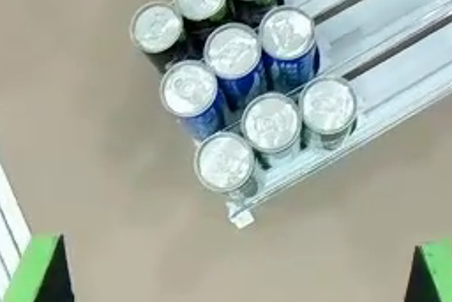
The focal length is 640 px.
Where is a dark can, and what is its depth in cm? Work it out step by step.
Pixel: (191, 98)
Edges: (175, 118), (216, 79)
Size in pixels = sqrt((216 - 175)**2 + (118 - 79)**2) = 57 px
Actual size ~ 5.1 cm
Distance = focal length * actual size / size in pixels = 640 * 5.1 / 57 = 57.3 cm
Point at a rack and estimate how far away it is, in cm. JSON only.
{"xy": [412, 25], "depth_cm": 69.8}
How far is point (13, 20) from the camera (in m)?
0.78
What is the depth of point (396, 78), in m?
0.69
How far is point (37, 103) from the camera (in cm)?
74.3
